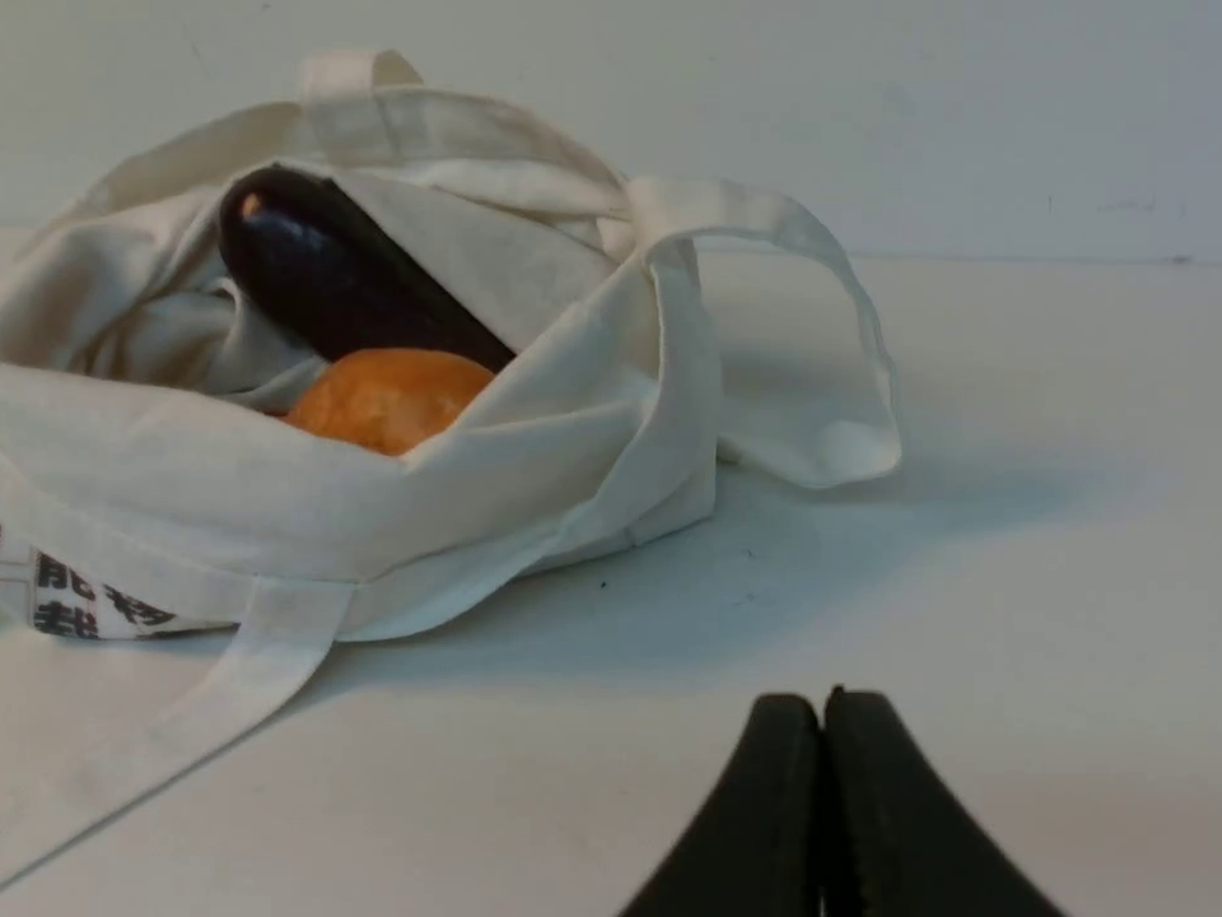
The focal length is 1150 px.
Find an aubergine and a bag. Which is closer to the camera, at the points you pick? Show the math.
Aubergine: pixel (321, 269), depth ≈ 34.0 cm
Bag: pixel (175, 517), depth ≈ 28.7 cm
Depths: 28.7 < 34.0
Closer to the camera: bag
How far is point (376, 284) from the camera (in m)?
0.345
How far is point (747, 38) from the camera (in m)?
0.500
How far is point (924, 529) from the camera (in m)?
0.380
